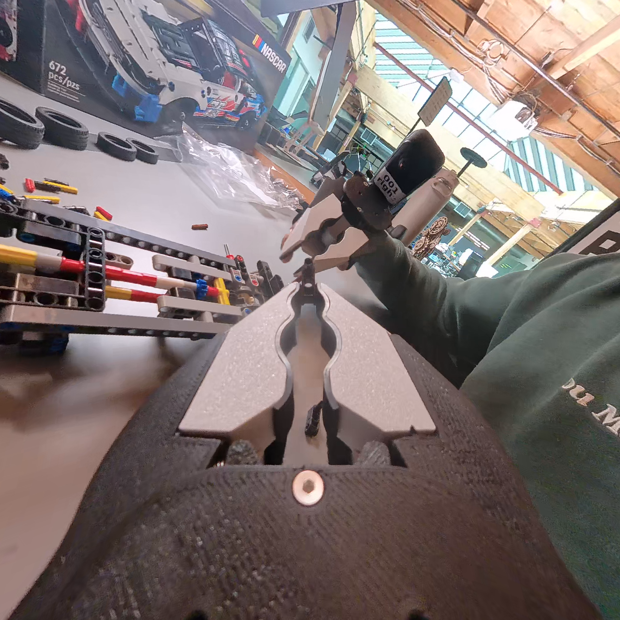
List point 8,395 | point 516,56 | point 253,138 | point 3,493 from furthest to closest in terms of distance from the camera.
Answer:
point 516,56, point 253,138, point 8,395, point 3,493

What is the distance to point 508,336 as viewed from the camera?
30.6 centimetres

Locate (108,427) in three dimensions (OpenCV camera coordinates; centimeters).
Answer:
(-9.9, 5.8, 12.8)

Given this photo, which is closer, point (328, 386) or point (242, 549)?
point (242, 549)

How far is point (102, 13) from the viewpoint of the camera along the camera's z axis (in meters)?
0.345

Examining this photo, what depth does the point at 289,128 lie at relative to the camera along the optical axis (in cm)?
314.4

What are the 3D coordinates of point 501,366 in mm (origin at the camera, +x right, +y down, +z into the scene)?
(208, 62, 283)

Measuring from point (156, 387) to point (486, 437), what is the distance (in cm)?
16.4

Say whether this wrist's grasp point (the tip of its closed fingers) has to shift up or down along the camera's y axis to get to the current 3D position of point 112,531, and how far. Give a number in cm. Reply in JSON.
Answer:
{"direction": "down", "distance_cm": 5.5}

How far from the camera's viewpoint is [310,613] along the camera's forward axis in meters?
0.037

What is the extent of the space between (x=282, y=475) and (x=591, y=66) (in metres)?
5.398

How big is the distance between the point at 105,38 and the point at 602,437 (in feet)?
2.324

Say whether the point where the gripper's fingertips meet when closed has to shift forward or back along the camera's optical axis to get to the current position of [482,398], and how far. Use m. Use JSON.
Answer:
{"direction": "forward", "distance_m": 0.127}

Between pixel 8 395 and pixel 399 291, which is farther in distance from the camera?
pixel 399 291

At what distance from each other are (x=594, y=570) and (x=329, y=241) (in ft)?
1.062

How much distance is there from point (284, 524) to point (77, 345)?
6.50 inches

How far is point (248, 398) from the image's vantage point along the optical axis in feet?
0.236

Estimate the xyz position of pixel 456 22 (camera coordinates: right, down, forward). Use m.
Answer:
(2.069, -4.073, 3.684)

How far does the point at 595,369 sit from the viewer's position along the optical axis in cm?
22.0

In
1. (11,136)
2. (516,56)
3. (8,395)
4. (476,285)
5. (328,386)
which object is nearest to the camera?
(328,386)

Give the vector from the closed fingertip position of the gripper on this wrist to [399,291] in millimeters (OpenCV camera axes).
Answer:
(137, -14, 244)

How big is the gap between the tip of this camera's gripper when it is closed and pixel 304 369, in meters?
0.115

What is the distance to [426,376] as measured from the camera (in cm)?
7.9

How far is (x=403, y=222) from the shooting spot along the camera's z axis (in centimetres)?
76.0

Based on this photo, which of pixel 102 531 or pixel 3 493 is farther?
pixel 3 493

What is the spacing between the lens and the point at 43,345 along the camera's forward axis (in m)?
0.127

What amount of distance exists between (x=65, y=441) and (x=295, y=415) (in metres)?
0.131
